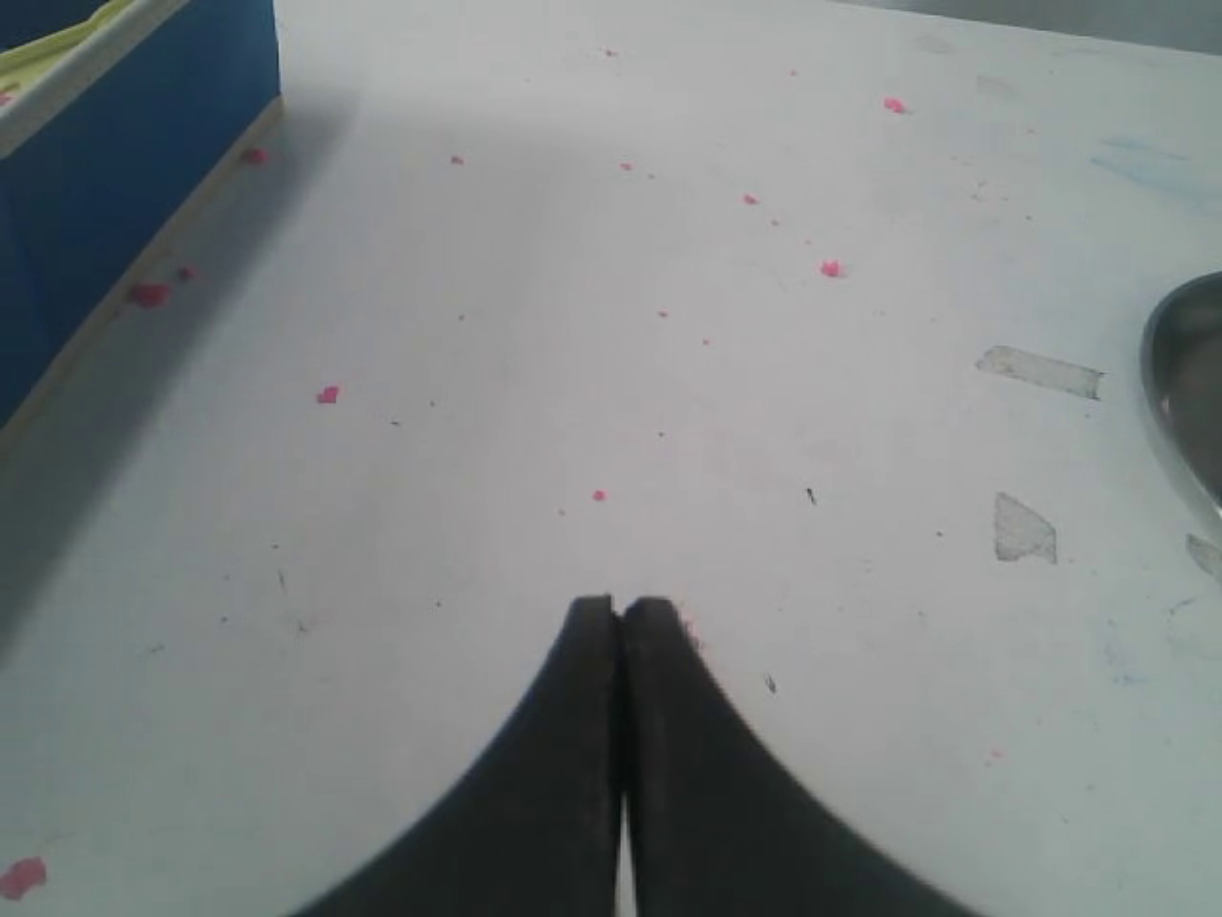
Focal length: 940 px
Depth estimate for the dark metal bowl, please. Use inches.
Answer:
15.3
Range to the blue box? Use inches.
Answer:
11.9
